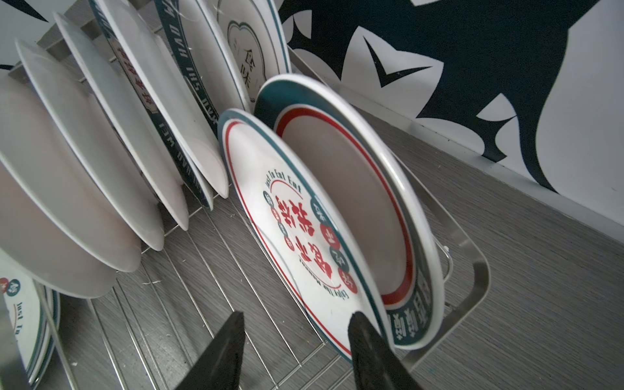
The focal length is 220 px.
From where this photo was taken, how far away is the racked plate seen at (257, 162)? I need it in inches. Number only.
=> 7
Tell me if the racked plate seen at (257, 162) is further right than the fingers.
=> no
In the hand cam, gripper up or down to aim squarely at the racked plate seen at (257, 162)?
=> up
